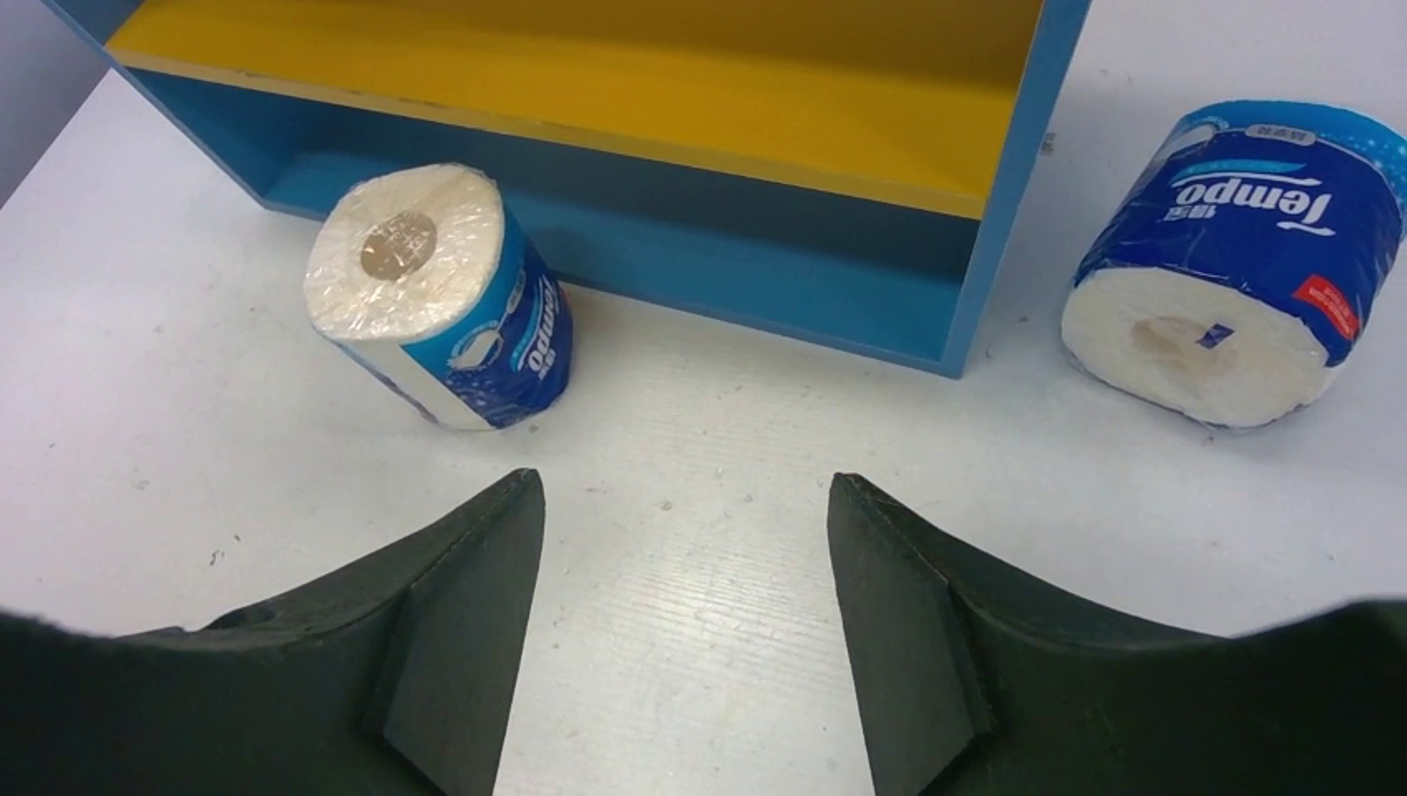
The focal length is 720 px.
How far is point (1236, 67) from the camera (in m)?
0.443
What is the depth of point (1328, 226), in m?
0.277
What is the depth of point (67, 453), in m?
0.466
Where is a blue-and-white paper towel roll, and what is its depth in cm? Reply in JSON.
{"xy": [1238, 264], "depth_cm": 27.8}
